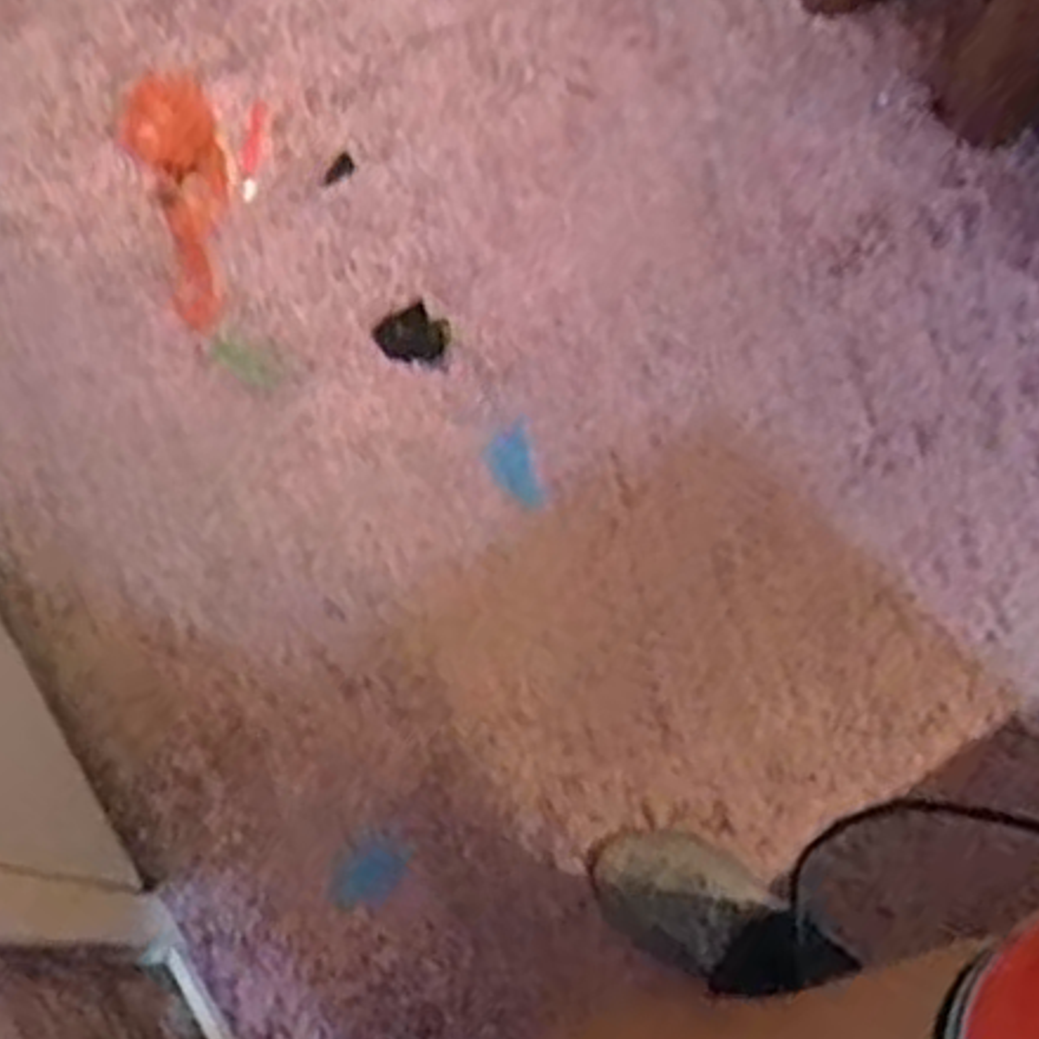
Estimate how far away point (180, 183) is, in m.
1.599
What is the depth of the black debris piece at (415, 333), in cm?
154.3
